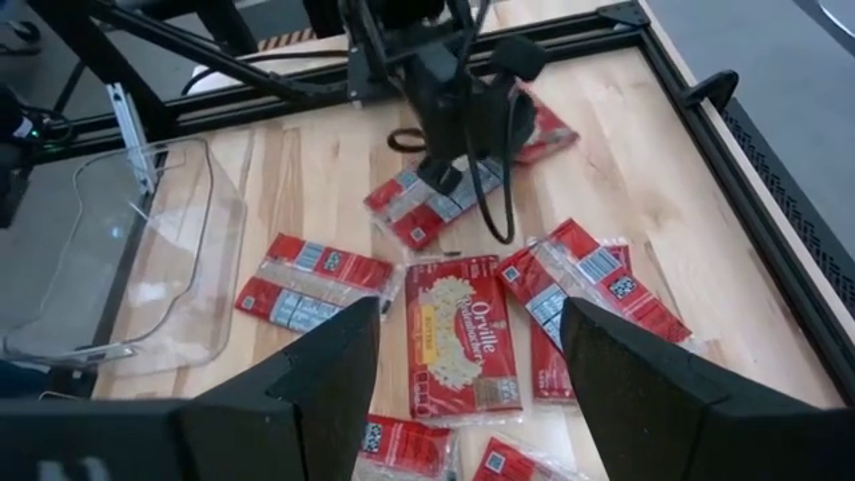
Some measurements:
Quick one: lateral offset from the jaws to the bag at pixel x=424, y=209?
0.022 m left
Going 0.3 m along the direction the fingers point: short of the bag at pixel x=424, y=209 still?
yes
